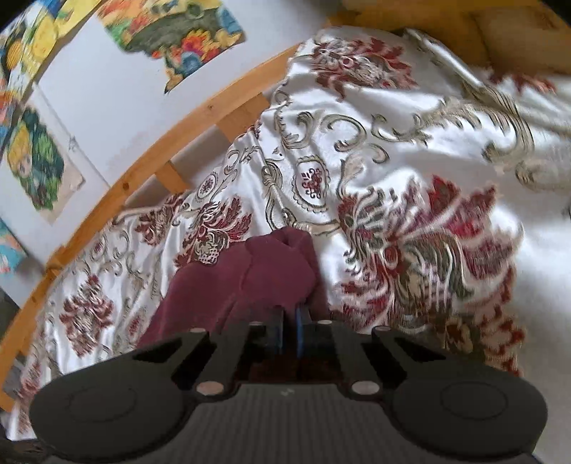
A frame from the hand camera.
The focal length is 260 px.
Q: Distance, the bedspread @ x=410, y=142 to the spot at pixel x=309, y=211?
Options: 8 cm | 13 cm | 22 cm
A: 13 cm
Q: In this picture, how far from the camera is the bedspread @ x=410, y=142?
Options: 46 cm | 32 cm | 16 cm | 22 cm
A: 22 cm
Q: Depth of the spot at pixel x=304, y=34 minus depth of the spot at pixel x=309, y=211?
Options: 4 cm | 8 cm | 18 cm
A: 18 cm
